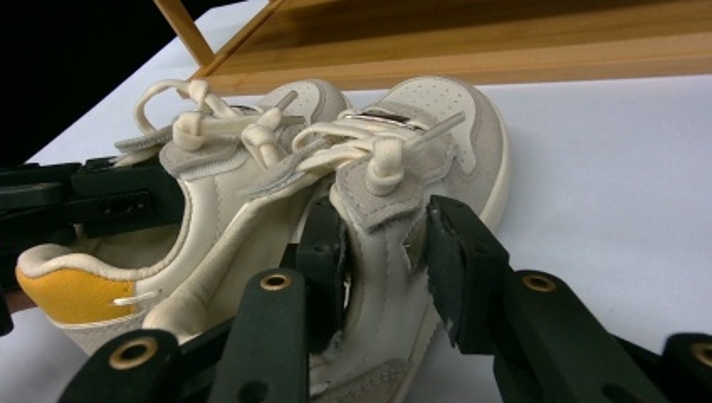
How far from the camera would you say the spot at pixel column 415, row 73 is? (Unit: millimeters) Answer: I'd say 235 millimeters.
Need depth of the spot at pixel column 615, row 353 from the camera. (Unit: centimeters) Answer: It's about 5.1 centimeters away.
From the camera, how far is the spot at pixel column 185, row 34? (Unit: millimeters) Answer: 342 millimeters from the camera.
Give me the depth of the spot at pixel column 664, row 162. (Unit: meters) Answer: Maybe 0.148 meters.
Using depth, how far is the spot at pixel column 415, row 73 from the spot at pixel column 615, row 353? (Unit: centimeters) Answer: It comes to 21.1 centimeters.
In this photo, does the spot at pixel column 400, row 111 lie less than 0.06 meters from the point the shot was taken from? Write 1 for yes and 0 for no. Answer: 0
